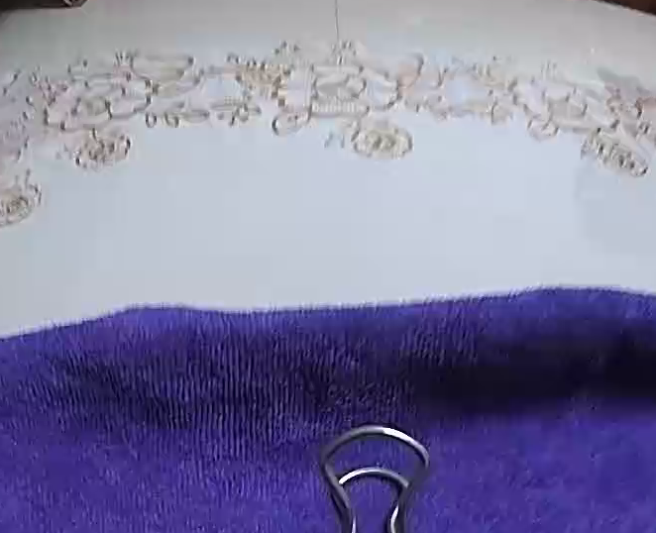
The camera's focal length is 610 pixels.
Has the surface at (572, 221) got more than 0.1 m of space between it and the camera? Yes
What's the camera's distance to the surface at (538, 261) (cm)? Roughly 20.0 cm.
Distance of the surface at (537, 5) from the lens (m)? Looks like 1.589 m.
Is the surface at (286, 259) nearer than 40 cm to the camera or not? Yes
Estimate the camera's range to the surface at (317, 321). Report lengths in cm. I'd say 13.0 cm.
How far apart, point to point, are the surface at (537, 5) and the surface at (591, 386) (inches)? 68.4 in or so.
